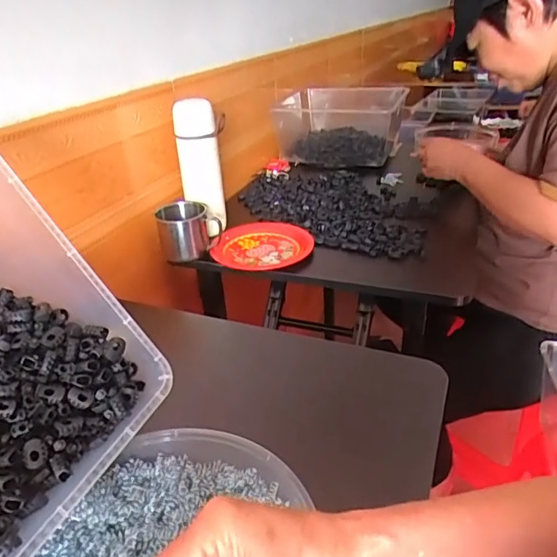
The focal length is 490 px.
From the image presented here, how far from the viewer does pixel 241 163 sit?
1299 mm

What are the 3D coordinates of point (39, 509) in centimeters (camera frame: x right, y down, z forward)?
(-17.3, 16.7, 35.5)

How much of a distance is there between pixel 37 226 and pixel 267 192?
653 mm

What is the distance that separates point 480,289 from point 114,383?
713 millimetres

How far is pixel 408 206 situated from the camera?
3.185 ft

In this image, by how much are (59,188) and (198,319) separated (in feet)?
0.86

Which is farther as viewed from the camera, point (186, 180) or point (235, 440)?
point (186, 180)

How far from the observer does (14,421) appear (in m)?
0.39

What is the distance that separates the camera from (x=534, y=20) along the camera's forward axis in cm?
86.5

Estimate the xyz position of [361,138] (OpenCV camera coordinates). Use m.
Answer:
(0.208, -0.352, 1.228)

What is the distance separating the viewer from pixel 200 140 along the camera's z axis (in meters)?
0.81

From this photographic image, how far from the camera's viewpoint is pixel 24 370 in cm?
40.7

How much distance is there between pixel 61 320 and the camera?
1.492ft

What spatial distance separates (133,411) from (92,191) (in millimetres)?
405

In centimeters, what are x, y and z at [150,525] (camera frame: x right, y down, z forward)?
(-10.0, 19.3, 38.2)

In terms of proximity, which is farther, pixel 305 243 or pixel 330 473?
pixel 305 243

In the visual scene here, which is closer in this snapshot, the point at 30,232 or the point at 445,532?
the point at 445,532

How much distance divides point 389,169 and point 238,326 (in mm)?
721

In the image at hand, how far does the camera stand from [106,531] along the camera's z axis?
0.37 metres

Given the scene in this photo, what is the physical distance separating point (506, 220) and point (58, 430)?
0.79 metres

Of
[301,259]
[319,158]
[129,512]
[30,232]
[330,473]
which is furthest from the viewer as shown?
[319,158]

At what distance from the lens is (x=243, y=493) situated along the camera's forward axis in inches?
15.96

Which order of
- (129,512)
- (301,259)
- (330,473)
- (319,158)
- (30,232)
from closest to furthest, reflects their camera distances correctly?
1. (129,512)
2. (30,232)
3. (330,473)
4. (301,259)
5. (319,158)
